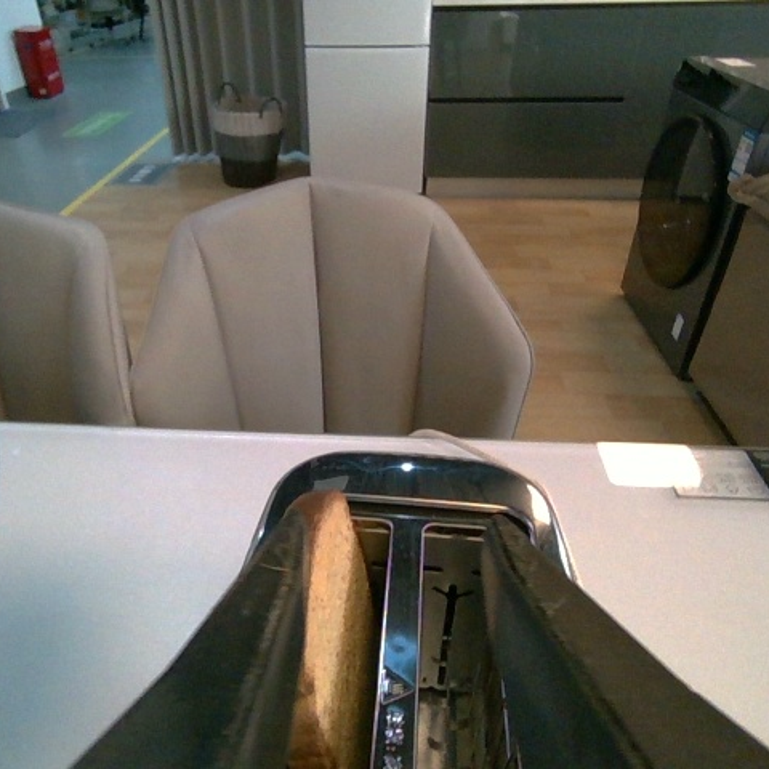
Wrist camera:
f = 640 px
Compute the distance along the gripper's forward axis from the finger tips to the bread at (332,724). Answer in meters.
approx. 0.067 m
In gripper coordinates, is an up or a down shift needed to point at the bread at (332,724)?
down
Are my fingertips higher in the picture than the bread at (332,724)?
yes
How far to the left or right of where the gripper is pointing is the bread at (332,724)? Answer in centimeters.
left by 1.2 cm
